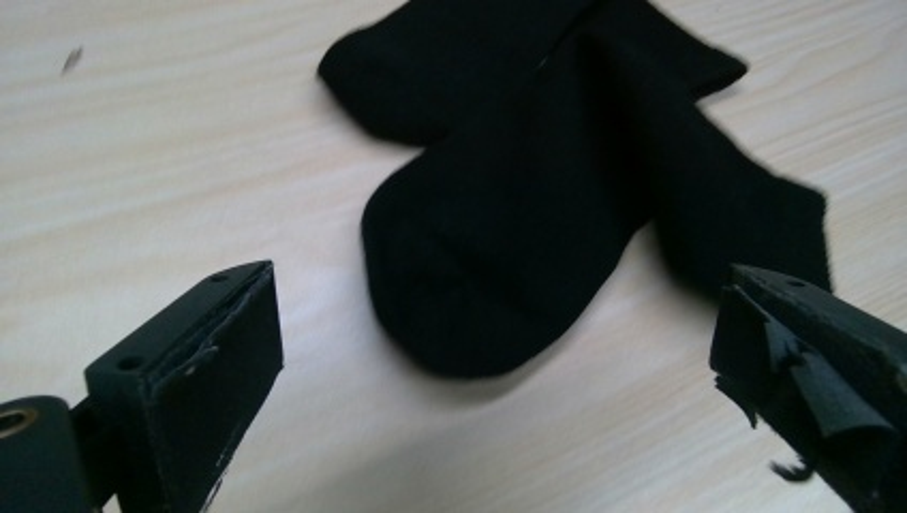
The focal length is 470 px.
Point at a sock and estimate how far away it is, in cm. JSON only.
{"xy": [501, 221], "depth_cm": 17.1}
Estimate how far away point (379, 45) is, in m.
0.204
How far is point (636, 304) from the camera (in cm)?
16.4
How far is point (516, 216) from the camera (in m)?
0.173
